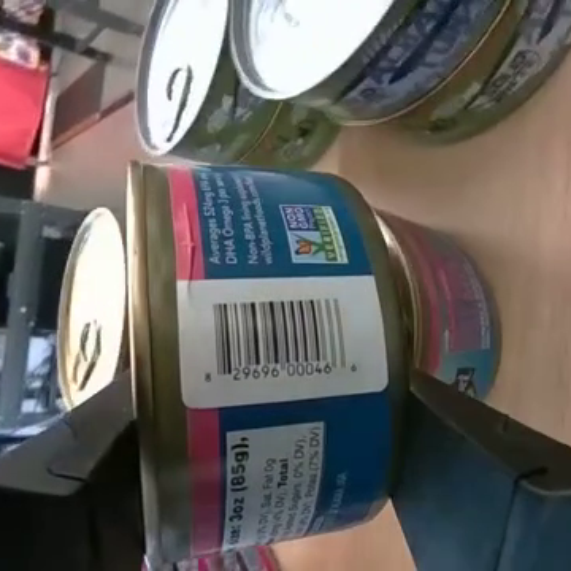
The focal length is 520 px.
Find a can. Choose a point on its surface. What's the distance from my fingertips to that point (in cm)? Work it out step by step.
Where the fingertips would meet: at (275, 380), depth ≈ 11.0 cm
Can: at (272, 365), depth ≈ 7.8 cm
Ahead = object depth - fingertip depth = 7.8 - 11.0 = -3.2 cm
Right of the fingertips ≈ -0.3 cm
Down from the fingertips ≈ -0.8 cm
Distance = sqrt(ahead^2 + right^2 + down^2) = sqrt((-3.2)^2 + (-0.3)^2 + (-0.8)^2) = 3.3 cm
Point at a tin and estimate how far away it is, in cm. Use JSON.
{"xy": [398, 45], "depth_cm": 12.4}
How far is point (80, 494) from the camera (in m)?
0.055
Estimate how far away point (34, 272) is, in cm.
266.3
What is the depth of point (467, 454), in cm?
6.8
